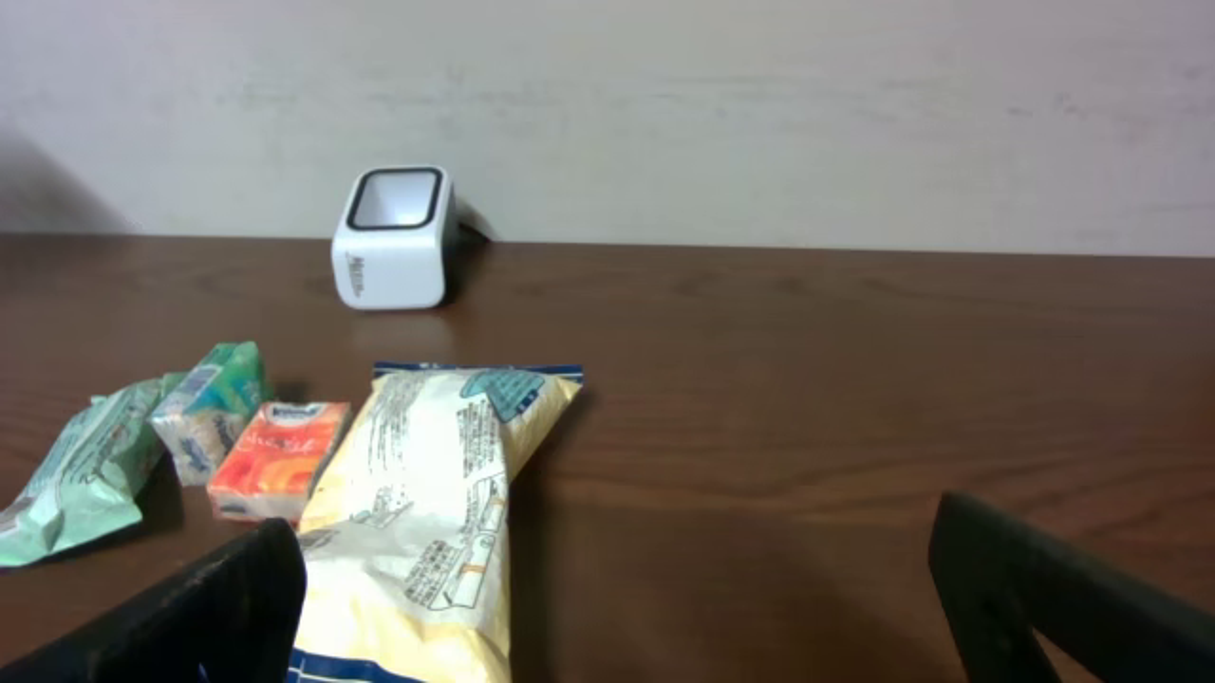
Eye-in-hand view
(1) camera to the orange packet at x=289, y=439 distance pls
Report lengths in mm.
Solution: 329 mm
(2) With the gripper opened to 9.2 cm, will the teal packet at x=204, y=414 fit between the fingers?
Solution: Yes
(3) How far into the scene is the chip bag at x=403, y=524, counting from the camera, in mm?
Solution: 262 mm
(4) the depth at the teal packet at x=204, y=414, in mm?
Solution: 323 mm
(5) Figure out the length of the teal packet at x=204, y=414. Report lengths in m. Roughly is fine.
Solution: 0.08 m
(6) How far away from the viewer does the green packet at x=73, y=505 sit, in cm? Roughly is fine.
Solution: 29 cm
